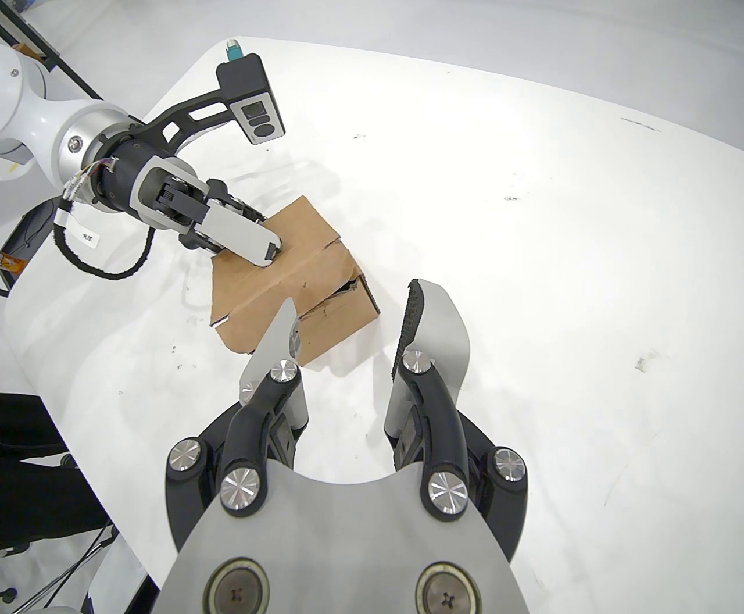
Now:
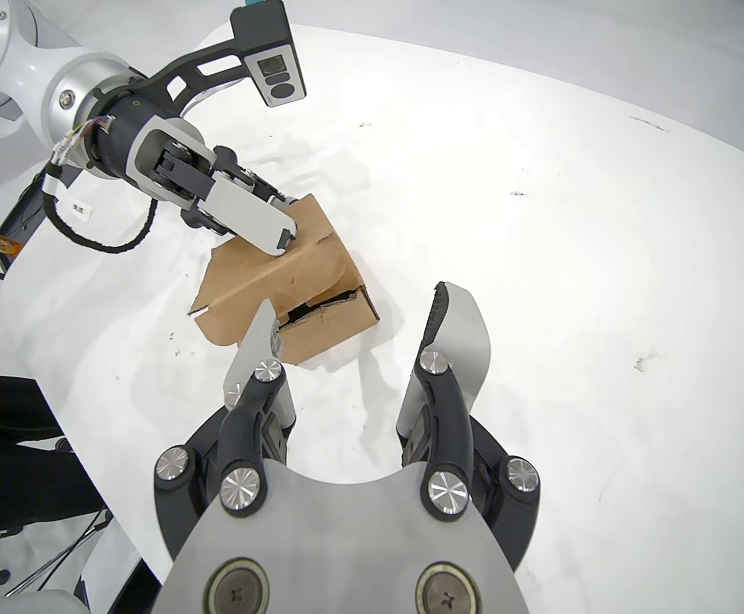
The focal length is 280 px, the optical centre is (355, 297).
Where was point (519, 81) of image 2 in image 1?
[509, 86]
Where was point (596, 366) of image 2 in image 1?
[597, 367]
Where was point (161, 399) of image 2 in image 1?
[162, 414]
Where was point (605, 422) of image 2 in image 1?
[608, 425]
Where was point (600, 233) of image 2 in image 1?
[595, 234]
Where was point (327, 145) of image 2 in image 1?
[322, 156]
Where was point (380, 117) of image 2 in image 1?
[373, 127]
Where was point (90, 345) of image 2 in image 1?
[92, 361]
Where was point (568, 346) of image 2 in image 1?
[567, 349]
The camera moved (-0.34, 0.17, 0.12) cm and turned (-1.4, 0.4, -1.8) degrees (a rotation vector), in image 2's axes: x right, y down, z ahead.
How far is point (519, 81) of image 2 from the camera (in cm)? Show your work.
In image 1: (509, 86)
Lens distortion: too large to triangulate
Estimated depth ≈ 27.1 cm
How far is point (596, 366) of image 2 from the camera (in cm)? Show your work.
In image 1: (597, 367)
Lens distortion: too large to triangulate
Estimated depth ≈ 18.6 cm
